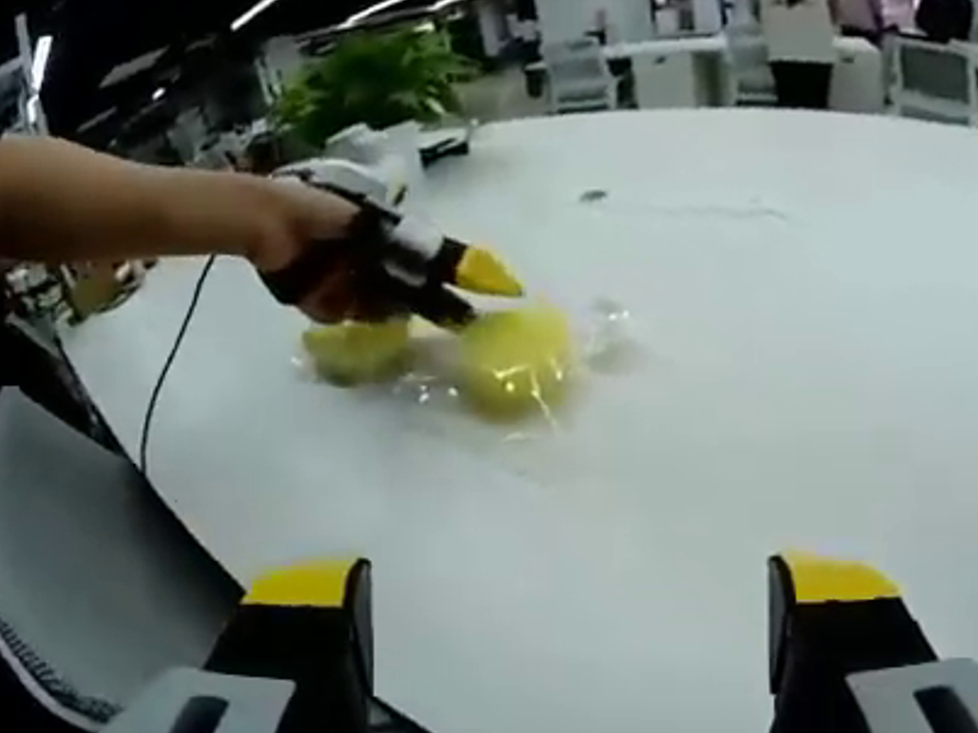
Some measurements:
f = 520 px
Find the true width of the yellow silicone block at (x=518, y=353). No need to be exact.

About 77 millimeters.

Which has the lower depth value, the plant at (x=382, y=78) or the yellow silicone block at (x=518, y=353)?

The yellow silicone block.

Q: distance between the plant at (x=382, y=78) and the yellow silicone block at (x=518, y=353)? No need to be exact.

About 680 millimeters.

